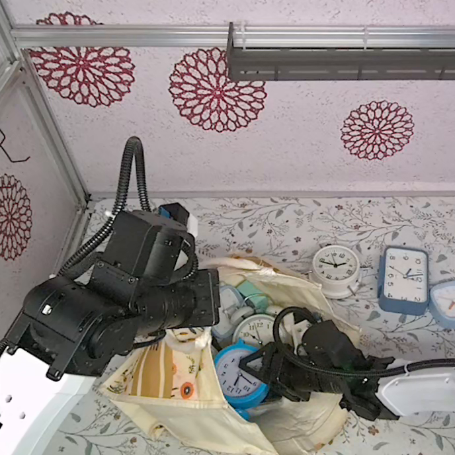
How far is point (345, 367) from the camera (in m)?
0.709
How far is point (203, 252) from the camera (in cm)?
112.1
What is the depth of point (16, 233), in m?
1.002
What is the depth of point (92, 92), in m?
1.052
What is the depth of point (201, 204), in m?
1.218
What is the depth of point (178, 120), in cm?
110.8
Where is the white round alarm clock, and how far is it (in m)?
(338, 264), 1.050 m
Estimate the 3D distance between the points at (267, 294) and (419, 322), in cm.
31.9
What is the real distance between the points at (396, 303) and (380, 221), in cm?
24.8
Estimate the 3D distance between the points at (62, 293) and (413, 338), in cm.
73.0
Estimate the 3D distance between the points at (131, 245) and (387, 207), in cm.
86.0
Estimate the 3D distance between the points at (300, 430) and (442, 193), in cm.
72.1
